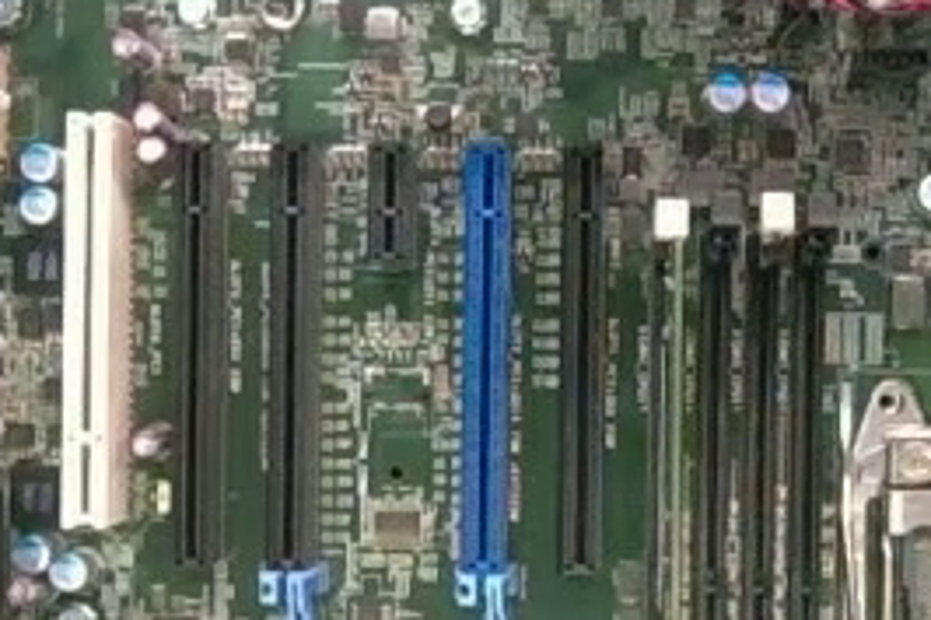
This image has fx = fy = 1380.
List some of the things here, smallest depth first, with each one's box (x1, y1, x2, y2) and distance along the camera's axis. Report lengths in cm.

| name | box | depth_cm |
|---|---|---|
| white PCI slot | [60, 112, 133, 529] | 28.5 |
| black PCIe slot | [172, 140, 228, 567] | 29.2 |
| black RAM slot | [364, 144, 420, 270] | 29.4 |
| black RAM slot | [262, 144, 326, 571] | 29.5 |
| black PCIe slot | [556, 147, 609, 574] | 30.0 |

